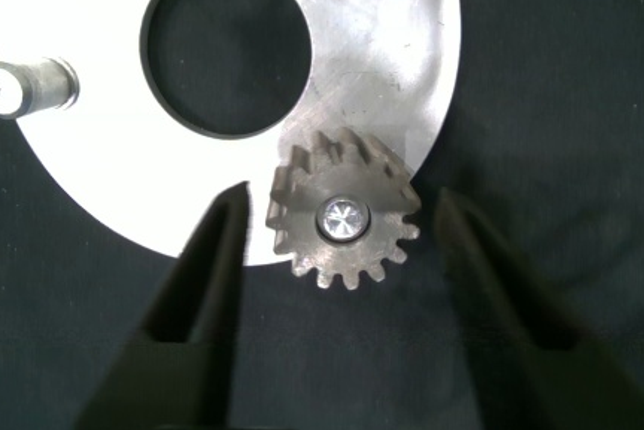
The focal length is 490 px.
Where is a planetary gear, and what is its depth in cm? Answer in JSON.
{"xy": [342, 221], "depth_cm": 12.0}
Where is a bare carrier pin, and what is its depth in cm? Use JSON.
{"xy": [24, 87], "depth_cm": 12.1}
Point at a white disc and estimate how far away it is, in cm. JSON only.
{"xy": [109, 170], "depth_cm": 15.5}
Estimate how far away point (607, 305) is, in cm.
17.8
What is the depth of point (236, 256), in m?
0.101
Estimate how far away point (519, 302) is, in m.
0.090
